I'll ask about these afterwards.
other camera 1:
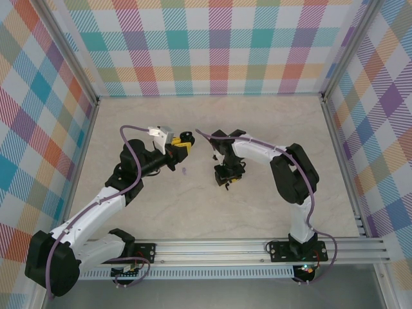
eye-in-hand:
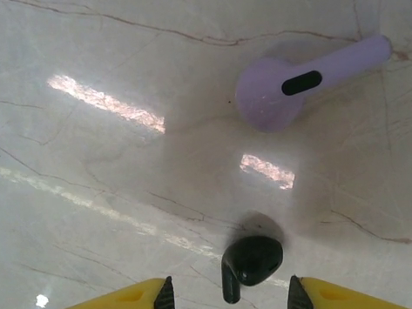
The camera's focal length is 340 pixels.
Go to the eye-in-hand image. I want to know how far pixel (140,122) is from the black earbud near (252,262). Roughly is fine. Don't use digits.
Five centimetres

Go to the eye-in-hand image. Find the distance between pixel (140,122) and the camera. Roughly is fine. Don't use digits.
Nine centimetres

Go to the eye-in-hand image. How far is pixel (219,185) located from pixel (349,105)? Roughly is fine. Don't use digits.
Four centimetres

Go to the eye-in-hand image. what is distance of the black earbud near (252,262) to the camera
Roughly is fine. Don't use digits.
Nine centimetres

